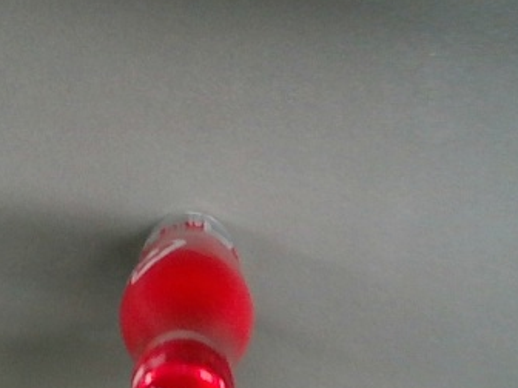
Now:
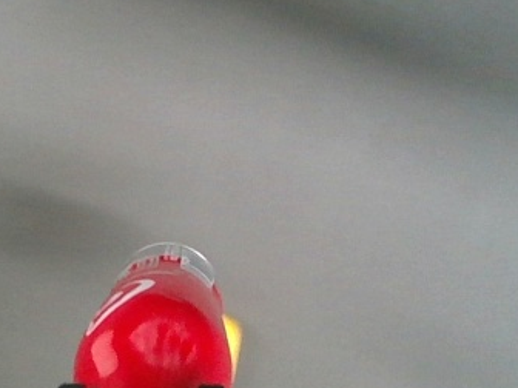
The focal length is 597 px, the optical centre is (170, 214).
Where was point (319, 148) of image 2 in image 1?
[97, 134]
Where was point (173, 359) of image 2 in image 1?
moved
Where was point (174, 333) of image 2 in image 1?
moved
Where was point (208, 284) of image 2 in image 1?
moved
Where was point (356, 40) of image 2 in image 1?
out of view
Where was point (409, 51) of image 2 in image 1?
out of view
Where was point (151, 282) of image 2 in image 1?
moved
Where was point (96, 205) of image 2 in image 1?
out of view
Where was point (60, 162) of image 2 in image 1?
out of view
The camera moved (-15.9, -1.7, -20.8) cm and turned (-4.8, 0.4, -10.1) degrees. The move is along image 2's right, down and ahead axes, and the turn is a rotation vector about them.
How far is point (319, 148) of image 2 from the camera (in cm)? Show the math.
Match in image 1: (97, 134)
Lens distortion: small
Corrected for the turn = (97, 134) rotated by (4.8, -0.4, 10.1) degrees = (111, 70)
Disparity in x = 111 - 319 = -208 px
Pixels from centre = 111 - 170 = -59 px
Depth = (focal length * move right - pixels from centre * move ahead) / disparity = (597 * (-15.9) - (-59) * (-20.8)) / (-208) = (-9492.3 - 1227.2) / (-208) = -10719.5 / (-208) = 51.5 cm
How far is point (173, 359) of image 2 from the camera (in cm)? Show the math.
Match in image 1: it moved, so can't triangulate
Estimated depth ~ 14.9 cm
